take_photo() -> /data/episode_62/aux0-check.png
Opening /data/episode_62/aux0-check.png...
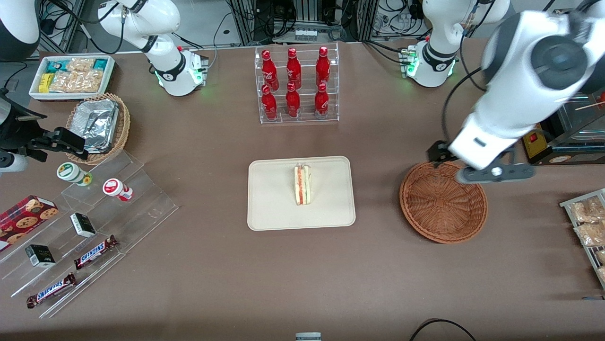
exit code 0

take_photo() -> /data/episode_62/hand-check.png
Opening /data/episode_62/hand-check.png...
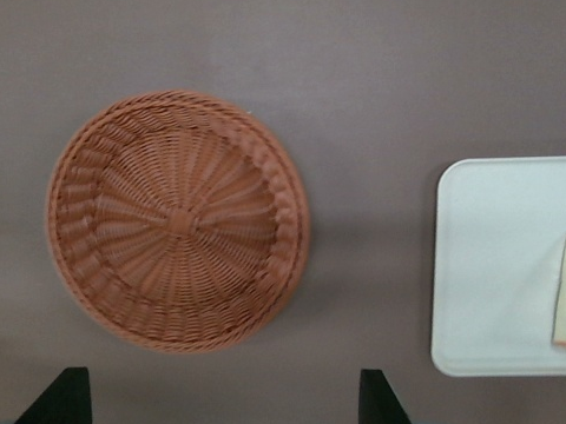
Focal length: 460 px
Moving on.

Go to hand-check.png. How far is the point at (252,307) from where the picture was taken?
approx. 52 centimetres
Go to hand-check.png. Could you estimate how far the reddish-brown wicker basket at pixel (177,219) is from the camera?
approx. 53 centimetres
